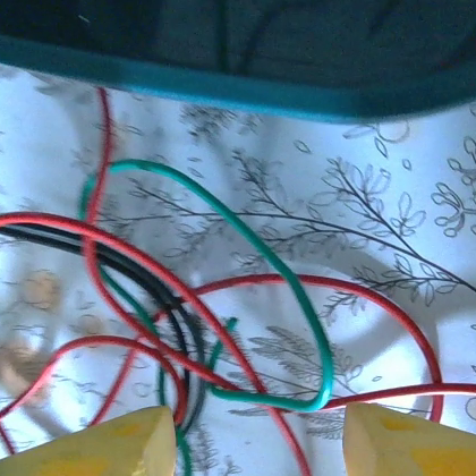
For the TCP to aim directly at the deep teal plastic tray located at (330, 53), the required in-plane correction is 2.2 cm to the right and 7.1 cm up.
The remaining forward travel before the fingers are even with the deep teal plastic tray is 7.4 cm.
